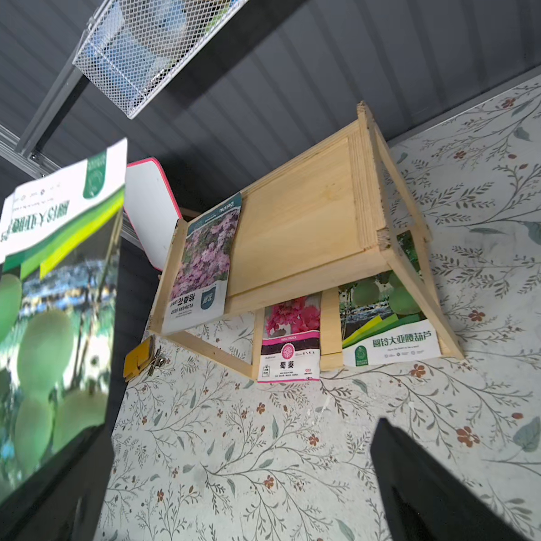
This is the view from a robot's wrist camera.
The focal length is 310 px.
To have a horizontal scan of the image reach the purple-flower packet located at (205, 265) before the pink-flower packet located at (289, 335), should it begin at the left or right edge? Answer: Left
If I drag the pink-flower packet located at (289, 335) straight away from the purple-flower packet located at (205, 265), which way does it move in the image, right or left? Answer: Right
